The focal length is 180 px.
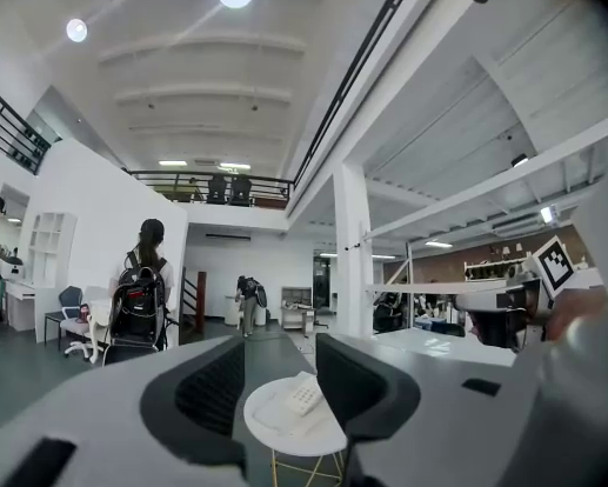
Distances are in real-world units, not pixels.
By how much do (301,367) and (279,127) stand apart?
6.437 meters

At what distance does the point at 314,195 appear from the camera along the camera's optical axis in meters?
2.468

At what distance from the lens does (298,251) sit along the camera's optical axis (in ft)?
17.487

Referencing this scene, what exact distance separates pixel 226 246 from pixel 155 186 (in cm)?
243.4

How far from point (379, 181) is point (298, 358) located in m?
2.999

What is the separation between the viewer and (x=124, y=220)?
1.683 meters

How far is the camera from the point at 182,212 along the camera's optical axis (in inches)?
80.64

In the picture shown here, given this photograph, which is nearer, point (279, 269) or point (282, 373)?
point (282, 373)

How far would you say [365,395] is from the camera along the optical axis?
0.062 m

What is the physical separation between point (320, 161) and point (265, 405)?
235.3 centimetres

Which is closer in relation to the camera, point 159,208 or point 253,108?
point 159,208

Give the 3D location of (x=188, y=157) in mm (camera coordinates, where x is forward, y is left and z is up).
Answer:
(5695, 4468, 3507)

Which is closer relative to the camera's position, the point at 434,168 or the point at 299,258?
the point at 434,168

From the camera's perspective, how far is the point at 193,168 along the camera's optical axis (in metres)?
5.738

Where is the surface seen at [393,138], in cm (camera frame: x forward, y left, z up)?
(168.8, -99.0, 112.8)

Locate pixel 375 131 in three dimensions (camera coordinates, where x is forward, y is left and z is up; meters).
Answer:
(1.309, -0.617, 0.929)

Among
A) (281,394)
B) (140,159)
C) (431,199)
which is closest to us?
(281,394)

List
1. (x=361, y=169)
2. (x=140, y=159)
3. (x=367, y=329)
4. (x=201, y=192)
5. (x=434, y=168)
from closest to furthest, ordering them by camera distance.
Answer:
(x=367, y=329)
(x=361, y=169)
(x=434, y=168)
(x=201, y=192)
(x=140, y=159)

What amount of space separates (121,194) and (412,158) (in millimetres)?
3981

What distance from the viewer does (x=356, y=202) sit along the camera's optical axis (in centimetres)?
164.9

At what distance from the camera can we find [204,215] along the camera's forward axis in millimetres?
3500

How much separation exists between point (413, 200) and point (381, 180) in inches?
28.27

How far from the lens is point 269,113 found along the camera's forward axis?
183.40 inches
